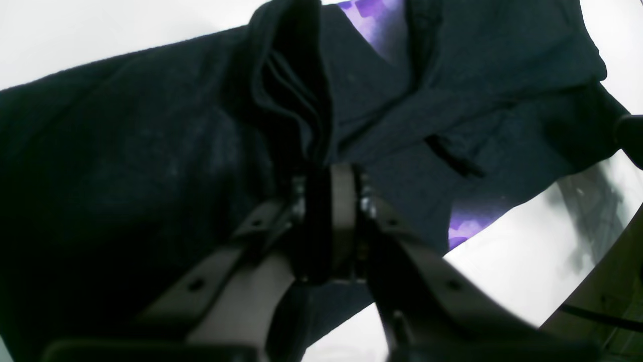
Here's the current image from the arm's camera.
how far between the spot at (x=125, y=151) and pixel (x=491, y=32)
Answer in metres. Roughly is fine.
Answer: ~0.25 meters
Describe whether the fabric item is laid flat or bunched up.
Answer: partly bunched and folded over
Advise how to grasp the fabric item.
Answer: Pinch a raised fold or a loose edge gently and lift slowly so the fabric doesn't snag.
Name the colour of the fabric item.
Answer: very dark, black or dark teal
